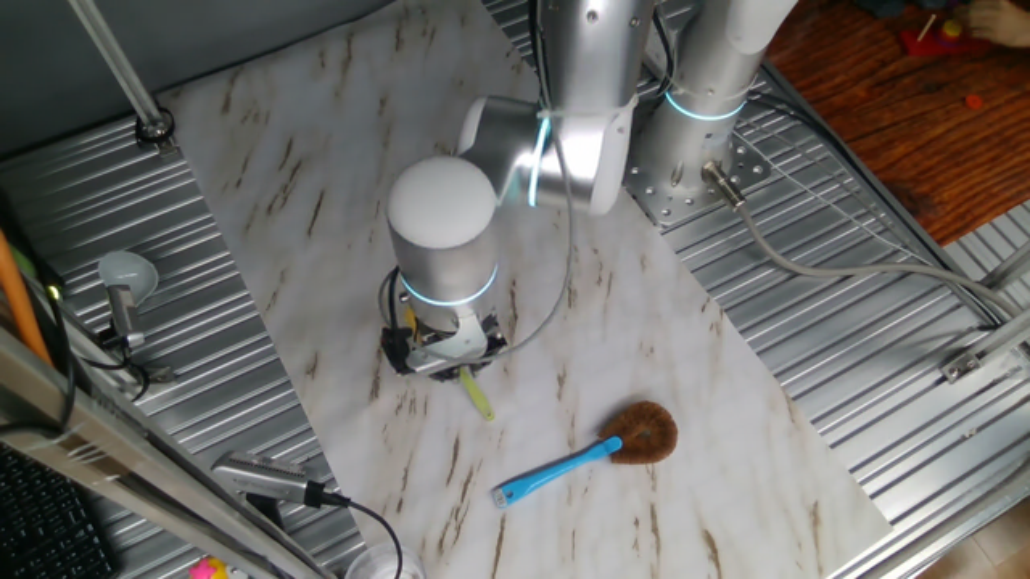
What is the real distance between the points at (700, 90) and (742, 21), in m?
0.142
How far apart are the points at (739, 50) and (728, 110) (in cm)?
12.0
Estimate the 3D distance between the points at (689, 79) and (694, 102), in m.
0.038
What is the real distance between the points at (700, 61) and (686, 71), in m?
0.033
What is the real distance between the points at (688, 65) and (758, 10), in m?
0.143
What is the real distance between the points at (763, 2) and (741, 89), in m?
0.170
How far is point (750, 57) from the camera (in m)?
0.983
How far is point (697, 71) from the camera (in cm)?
101.7
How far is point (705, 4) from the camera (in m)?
0.943
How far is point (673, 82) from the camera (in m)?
1.072
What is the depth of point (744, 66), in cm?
99.6
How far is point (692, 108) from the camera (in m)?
1.074
